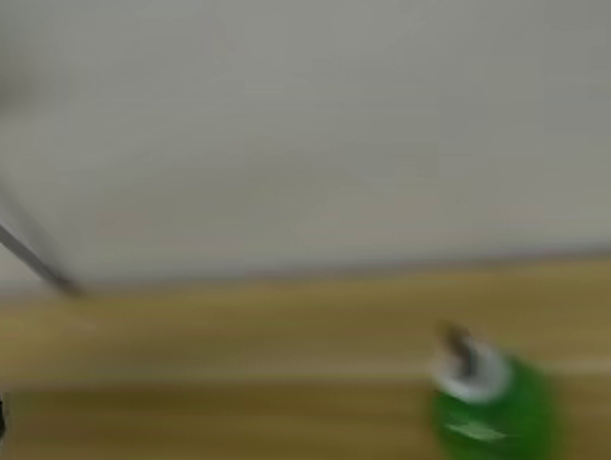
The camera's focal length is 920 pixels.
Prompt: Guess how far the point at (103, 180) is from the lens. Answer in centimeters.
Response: 42.9 cm

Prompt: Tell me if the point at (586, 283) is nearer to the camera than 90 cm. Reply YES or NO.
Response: YES

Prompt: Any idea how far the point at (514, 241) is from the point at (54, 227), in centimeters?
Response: 22.7 cm

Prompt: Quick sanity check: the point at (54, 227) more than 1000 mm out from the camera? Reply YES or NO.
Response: NO

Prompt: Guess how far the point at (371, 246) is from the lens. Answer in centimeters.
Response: 43.4 cm

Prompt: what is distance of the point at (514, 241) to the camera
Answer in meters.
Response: 0.412 m

